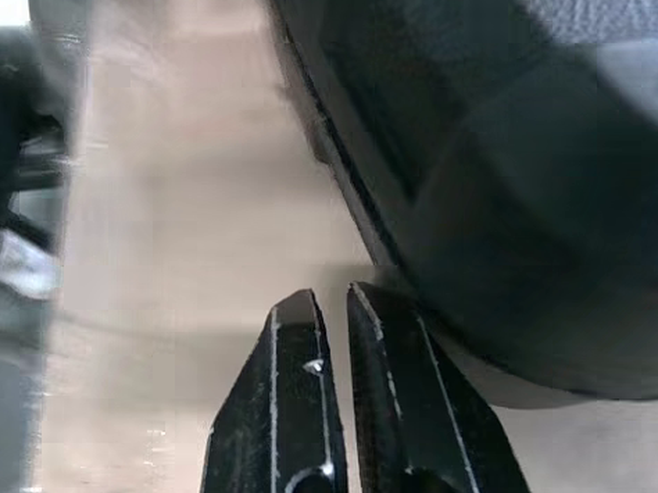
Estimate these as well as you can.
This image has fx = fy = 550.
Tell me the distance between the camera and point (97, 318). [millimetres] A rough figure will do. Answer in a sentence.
That's 118mm.
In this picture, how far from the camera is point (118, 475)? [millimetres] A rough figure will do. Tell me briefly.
About 108mm.
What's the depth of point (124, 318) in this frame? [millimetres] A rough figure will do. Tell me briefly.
About 119mm.
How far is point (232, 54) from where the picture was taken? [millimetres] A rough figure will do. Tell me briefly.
About 155mm.
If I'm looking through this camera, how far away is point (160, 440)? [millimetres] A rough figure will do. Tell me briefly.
110mm or so.
